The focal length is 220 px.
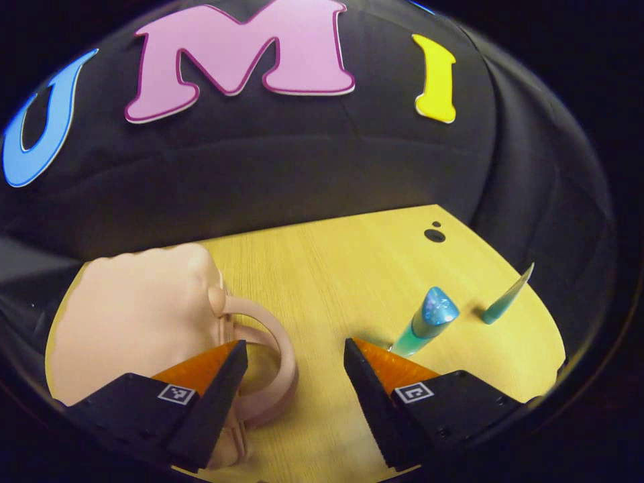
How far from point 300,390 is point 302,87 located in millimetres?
473

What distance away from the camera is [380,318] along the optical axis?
0.287 metres

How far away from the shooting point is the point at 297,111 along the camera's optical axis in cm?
30.1

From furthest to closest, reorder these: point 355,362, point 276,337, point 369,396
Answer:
point 276,337 → point 355,362 → point 369,396

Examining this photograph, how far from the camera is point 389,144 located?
382mm

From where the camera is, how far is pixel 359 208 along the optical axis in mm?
463

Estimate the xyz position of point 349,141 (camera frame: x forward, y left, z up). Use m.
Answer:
(0.355, -0.055, 0.209)

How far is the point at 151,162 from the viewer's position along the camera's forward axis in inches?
10.08

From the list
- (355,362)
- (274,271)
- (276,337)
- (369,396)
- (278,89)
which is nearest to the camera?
(369,396)

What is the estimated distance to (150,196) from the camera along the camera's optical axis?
0.305 m

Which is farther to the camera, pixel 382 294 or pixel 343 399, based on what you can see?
pixel 382 294

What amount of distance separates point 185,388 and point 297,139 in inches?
15.47

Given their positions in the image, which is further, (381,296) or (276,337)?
(381,296)

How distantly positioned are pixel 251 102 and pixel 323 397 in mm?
475

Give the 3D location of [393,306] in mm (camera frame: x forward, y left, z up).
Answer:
(306, -113, -113)

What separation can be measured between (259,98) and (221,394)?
15.71 inches

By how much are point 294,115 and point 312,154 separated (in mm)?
89

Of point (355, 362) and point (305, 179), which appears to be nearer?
point (355, 362)

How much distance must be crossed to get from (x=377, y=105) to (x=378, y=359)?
0.435 metres

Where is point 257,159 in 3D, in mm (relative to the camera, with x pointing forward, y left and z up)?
(340, 110, 164)

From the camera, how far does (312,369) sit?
8.59 inches

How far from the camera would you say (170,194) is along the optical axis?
0.321 meters

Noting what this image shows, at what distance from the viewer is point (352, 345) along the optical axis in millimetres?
129
